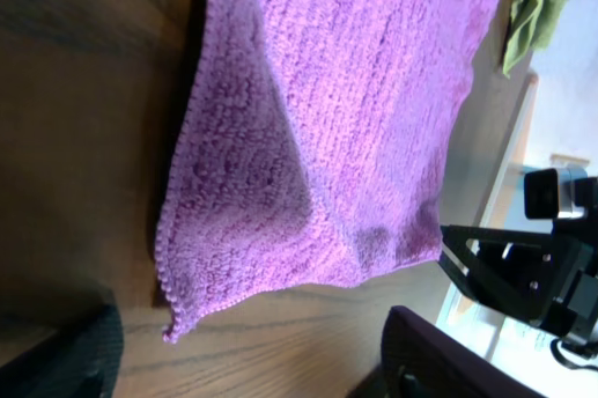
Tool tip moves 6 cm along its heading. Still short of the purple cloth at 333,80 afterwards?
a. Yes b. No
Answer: a. Yes
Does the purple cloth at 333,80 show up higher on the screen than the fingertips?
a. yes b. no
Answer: a. yes
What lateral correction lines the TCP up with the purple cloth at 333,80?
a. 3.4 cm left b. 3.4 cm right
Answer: b. 3.4 cm right
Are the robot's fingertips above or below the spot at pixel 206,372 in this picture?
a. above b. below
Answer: a. above
